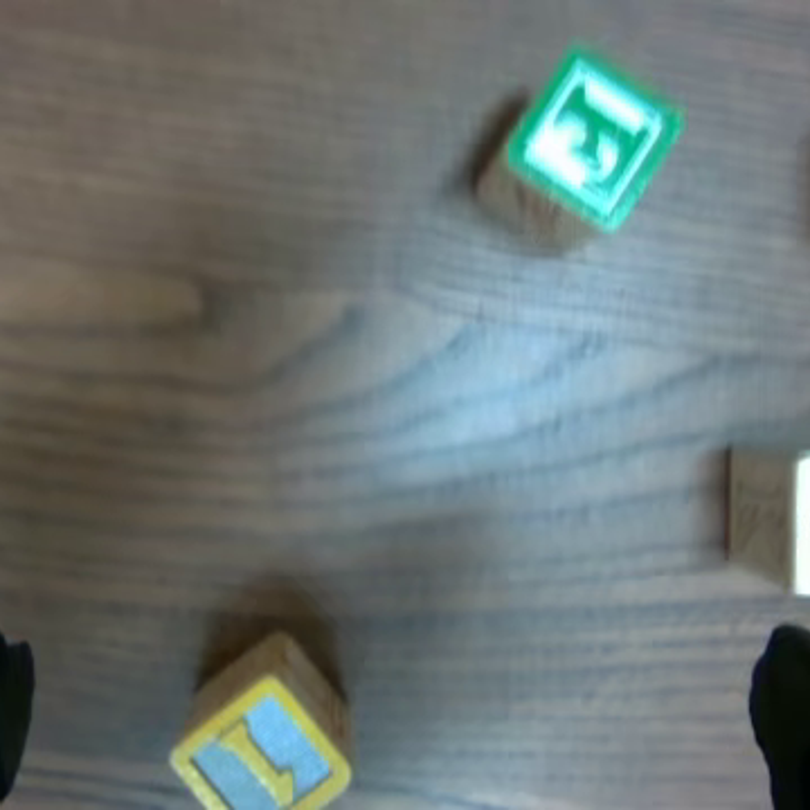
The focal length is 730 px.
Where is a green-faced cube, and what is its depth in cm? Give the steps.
Location: (572, 169)
Endpoints: (523, 119), (637, 195)
Size in pixels = √((637 - 523)² + (195 - 119)²) = 137 px
Real size ≈ 2.9 cm
Distance = focal length × real size / size in pixels = 730 × 2.9 / 137 = 15.5 cm
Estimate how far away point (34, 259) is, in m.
0.181
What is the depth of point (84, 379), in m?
0.182
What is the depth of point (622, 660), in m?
0.190
